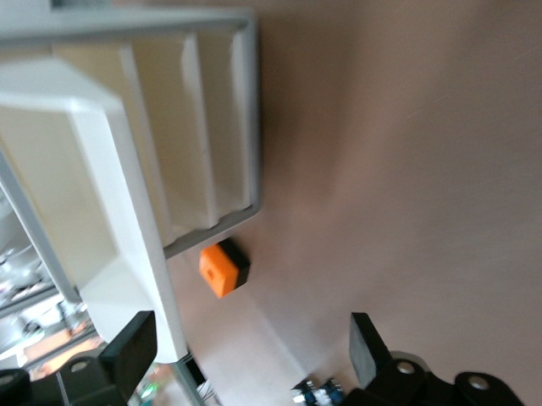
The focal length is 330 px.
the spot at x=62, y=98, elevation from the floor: 0.238 meters
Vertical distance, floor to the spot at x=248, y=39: 0.020 meters
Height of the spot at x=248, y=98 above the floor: 0.021 meters
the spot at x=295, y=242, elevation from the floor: 0.000 meters
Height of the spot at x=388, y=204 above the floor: 0.000 meters
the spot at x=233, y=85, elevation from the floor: 0.032 meters
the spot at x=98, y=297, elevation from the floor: 0.254 meters
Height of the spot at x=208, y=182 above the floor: 0.091 meters
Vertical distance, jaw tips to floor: 0.214 meters
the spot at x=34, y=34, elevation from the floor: 0.230 meters
